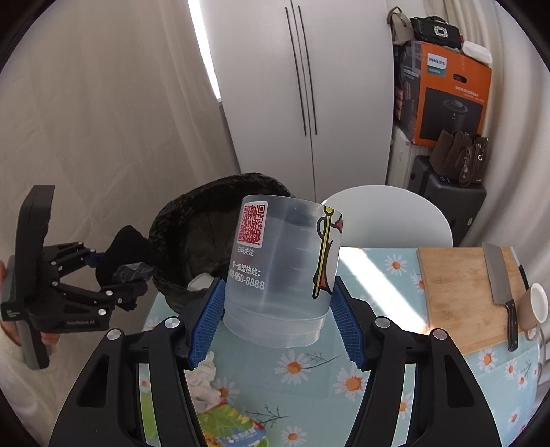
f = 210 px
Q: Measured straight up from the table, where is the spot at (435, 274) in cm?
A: 1.8 cm
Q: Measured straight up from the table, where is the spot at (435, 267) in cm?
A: 1.8 cm
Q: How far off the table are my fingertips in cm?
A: 25.8 cm
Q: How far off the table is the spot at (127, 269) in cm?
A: 25.1 cm
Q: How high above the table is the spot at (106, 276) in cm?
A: 25.1 cm
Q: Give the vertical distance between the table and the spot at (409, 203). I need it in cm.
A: 5.2 cm
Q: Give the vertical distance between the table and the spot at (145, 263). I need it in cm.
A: 24.6 cm
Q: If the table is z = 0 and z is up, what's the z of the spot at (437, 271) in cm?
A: 1.8 cm
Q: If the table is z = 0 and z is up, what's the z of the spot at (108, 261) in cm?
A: 25.8 cm
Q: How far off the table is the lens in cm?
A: 37.6 cm
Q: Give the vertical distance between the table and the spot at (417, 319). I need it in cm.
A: 0.0 cm
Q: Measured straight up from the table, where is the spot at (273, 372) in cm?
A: 0.0 cm
